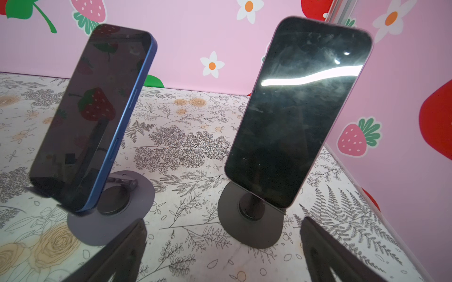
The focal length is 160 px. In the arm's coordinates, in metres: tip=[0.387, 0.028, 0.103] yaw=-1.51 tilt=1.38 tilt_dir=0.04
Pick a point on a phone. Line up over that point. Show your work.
Phone: pixel (317, 54)
Going straight down, the gripper lands at: (209, 275)
Error right in the picture ≈ 0.064 m
Error up in the picture ≈ 0.088 m
Picture right, in the arm's axes = (cos(yaw), sin(yaw)) = (cos(-1.51), sin(-1.51)) = (0.061, -0.998)
Picture up, in the arm's axes = (-sin(yaw), cos(yaw)) = (0.998, 0.061)
Move = error right × picture right + error up × picture up = 0.064 × (0.061, -0.998) + 0.088 × (0.998, 0.061) = (0.092, -0.059) m
Target = tip + move = (0.387, 0.028) + (0.092, -0.059) = (0.479, -0.031) m
Length of the move = √(0.092² + (-0.059)²) = 0.109 m
Lined up before the move (within 0.02 m)? 0.109 ≥ 0.02, so no
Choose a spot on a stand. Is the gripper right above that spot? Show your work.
Stand: pixel (250, 219)
Going straight down, the gripper lands at: (209, 275)
Error right in the picture ≈ 0.046 m
Error up in the picture ≈ 0.049 m
Picture right, in the arm's axes = (cos(yaw), sin(yaw)) = (cos(-1.51), sin(-1.51)) = (0.061, -0.998)
Picture up, in the arm's axes = (-sin(yaw), cos(yaw)) = (0.998, 0.061)
Move = error right × picture right + error up × picture up = 0.046 × (0.061, -0.998) + 0.049 × (0.998, 0.061) = (0.052, -0.043) m
Target = tip + move = (0.387, 0.028) + (0.052, -0.043) = (0.439, -0.015) m
Length of the move = √(0.052² + (-0.043)²) = 0.067 m
Lined up (within 0.02 m)? 0.067 ≥ 0.02, so no
